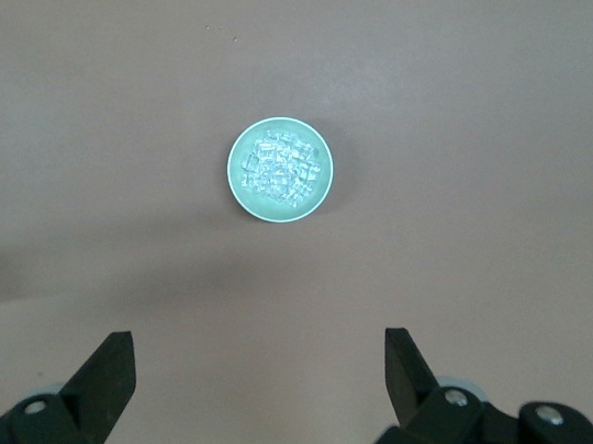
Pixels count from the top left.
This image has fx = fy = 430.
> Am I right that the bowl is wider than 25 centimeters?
Nope.
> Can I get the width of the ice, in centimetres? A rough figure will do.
Probably around 10 centimeters.
